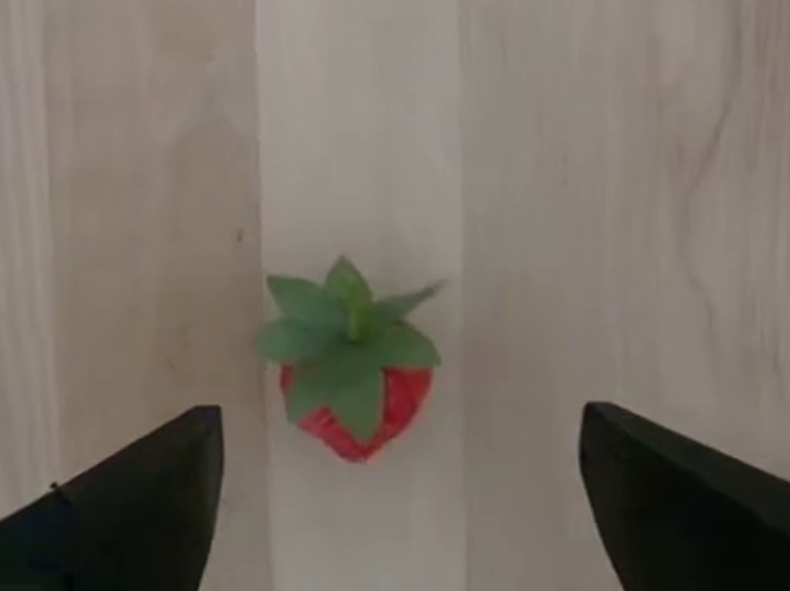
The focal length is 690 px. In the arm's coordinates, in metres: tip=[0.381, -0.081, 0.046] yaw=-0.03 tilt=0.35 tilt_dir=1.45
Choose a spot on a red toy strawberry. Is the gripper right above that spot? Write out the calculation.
Red toy strawberry: pixel (356, 361)
Spot straight below the gripper: (383, 409)
Gap right in the picture ~ -0.004 m
Gap up in the picture ~ 0.009 m
Picture right, in the arm's axes = (cos(yaw), sin(yaw)) = (cos(-0.03), sin(-0.03)) = (1.000, -0.030)
Picture up, in the arm's axes = (-sin(yaw), cos(yaw)) = (0.030, 1.000)
Move = gap right * picture right + gap up * picture up = -0.004 * (1.000, -0.030) + 0.009 * (0.030, 1.000) = (-0.004, 0.009) m
New position = tip + move = (0.381, -0.081) + (-0.004, 0.009) = (0.377, -0.072) m
Distance to move = sqrt((-0.004)**2 + 0.009**2) = 0.010 m
Lined up (within 0.02 m)? 0.010 < 0.02, so yes
